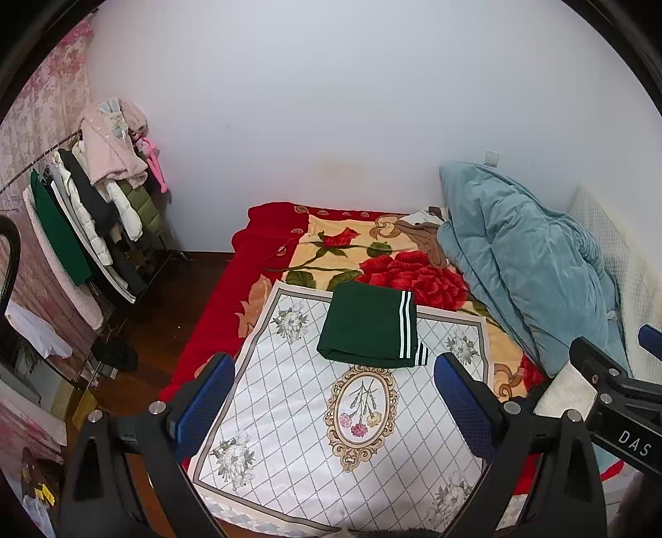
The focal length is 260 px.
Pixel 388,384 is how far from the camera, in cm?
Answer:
68.5 centimetres.
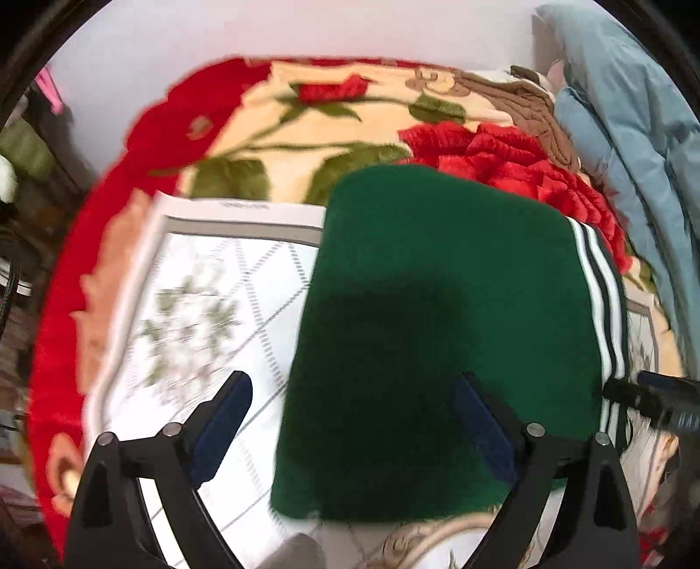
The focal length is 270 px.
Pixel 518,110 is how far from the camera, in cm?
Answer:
41.1 centimetres.
